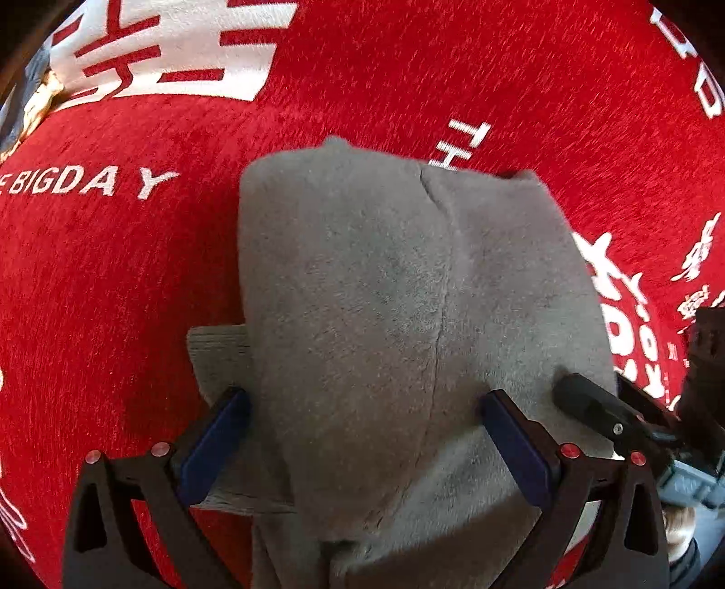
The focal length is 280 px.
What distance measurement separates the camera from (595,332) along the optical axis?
133 mm

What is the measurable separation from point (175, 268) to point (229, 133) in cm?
11.4

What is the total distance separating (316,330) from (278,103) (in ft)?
0.675

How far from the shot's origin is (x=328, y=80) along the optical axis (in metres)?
0.169

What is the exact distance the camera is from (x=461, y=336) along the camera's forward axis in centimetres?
11.5

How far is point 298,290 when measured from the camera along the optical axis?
0.331ft

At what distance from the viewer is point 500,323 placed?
0.121m

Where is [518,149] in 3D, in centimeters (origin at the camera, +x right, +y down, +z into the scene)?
(14.2, -15.0, 20.0)

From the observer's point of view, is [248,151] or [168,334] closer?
[168,334]

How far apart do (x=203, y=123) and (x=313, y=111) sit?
9.2 cm

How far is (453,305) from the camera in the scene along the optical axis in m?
0.119

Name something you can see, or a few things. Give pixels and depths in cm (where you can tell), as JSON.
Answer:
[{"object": "red cloth", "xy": [113, 281]}, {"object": "grey garment", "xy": [408, 326], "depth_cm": 10.9}]

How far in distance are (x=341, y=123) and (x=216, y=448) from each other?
0.236 m

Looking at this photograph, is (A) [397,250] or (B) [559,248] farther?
(B) [559,248]

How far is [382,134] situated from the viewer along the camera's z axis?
0.204m

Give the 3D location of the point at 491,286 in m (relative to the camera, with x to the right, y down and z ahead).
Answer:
(0.062, -0.012, 0.128)

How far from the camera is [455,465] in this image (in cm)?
10.1

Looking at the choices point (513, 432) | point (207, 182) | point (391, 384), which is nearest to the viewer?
point (513, 432)
